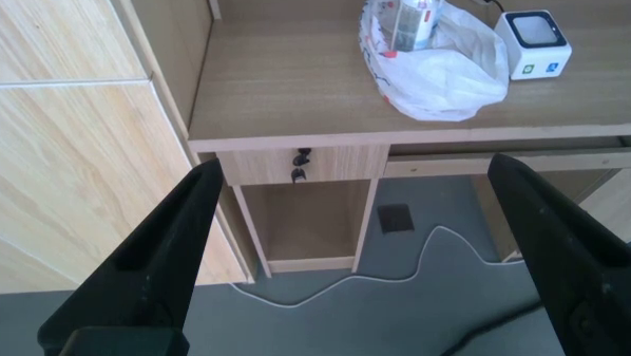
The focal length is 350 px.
1. I need the actual distance from the spot at (39, 295) to the spot at (425, 347), not the on-screen one.
A. 1157mm
B. 773mm
C. 1730mm
A.
2. I need the actual distance from the bag located at (447, 76) to the spot at (462, 237), not the on-screen one.
A. 418mm
B. 789mm
B.
3. I need the actual distance from the spot at (625, 254) to the spot at (71, 55), not the on-screen one.
A. 703mm
B. 491mm
B.
4. I need the actual distance from the spot at (607, 218) to the spot at (281, 210), not the on-screen one.
A. 390mm
B. 837mm
B.
5. Let me know the depth of the bag located at (447, 76).
A. 479mm
B. 294mm
A.
